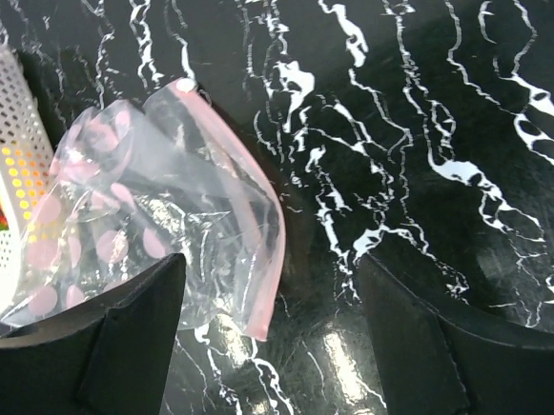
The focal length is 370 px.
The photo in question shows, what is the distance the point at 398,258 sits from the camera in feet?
0.900

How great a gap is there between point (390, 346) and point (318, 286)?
0.623 ft

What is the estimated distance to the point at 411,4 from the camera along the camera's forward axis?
0.862ft

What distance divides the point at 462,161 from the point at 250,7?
0.213m

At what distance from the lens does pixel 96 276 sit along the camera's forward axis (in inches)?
11.74

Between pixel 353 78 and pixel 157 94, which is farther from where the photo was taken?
pixel 157 94

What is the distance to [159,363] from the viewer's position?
0.386 ft

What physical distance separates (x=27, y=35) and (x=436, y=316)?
54.8 cm

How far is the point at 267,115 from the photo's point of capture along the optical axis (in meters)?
0.315

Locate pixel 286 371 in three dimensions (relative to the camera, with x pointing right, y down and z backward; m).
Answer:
(0.008, 0.142, -0.319)

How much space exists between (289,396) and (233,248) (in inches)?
5.58

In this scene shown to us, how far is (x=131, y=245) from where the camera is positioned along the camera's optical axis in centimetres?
29.1

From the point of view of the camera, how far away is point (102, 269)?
297 millimetres

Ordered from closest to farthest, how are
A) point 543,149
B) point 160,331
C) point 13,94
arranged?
point 160,331, point 543,149, point 13,94

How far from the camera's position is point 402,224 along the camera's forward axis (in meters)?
0.272

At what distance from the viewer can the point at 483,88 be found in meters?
0.246

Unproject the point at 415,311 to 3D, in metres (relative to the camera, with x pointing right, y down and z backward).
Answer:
(0.035, 0.026, -0.093)

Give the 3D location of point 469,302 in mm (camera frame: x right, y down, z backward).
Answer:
(133, 65, -255)

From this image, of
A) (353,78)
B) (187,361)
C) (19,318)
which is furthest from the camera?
(187,361)

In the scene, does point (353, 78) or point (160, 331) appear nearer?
point (160, 331)

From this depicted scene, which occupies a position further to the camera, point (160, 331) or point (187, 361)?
point (187, 361)

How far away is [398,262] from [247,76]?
19.7cm

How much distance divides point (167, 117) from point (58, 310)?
18.7 centimetres
